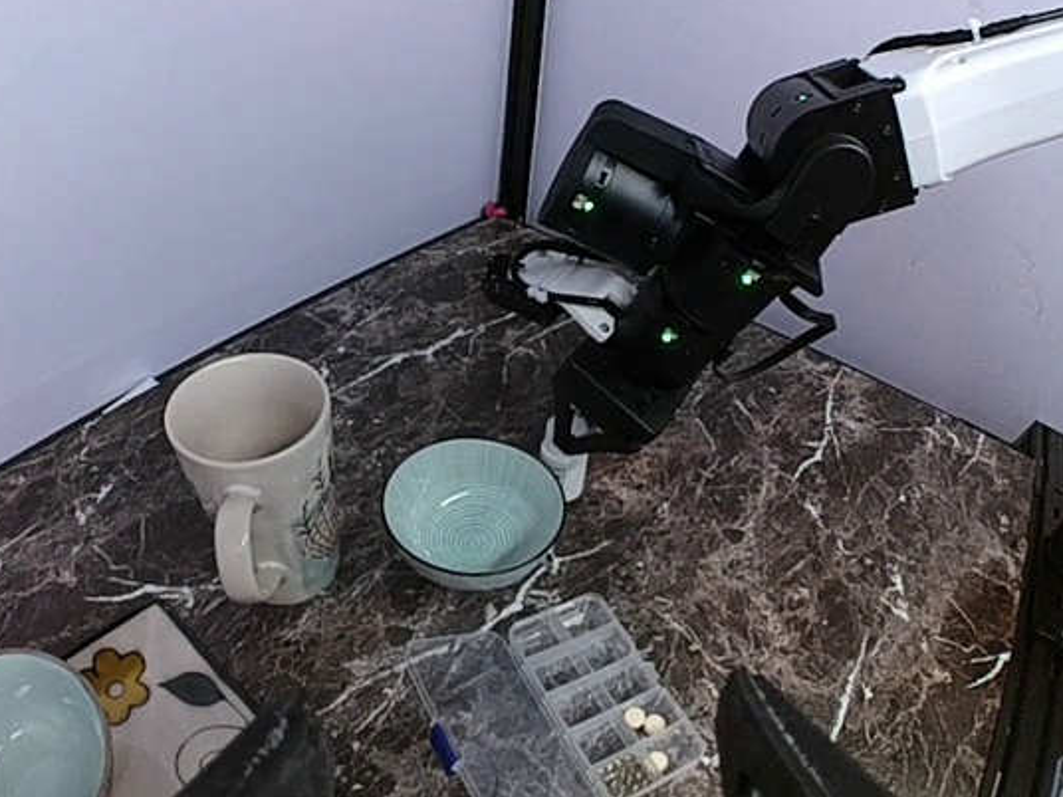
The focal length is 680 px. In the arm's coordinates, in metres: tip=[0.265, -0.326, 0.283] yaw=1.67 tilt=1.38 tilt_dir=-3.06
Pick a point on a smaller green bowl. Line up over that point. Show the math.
Smaller green bowl: at (472, 508)
Where the gripper would land: below the picture
Offset right in the picture ≈ -0.009 m
Offset up in the picture ≈ 0.268 m
Picture right, in the arm's axes = (cos(yaw), sin(yaw)) = (cos(1.67), sin(1.67)) = (-0.099, 0.995)
Picture up, in the arm's axes = (-sin(yaw), cos(yaw)) = (-0.995, -0.099)
Move = offset right · picture right + offset up · picture up = -0.009 · (-0.099, 0.995) + 0.268 · (-0.995, -0.099) = (-0.266, -0.035) m
New position = tip + move = (0.265, -0.326) + (-0.266, -0.035) = (-0.001, -0.361) m
Distance to move = √((-0.266)² + (-0.035)²) = 0.268 m
Already lined up (within 0.02 m)? 0.268 ≥ 0.02, so no
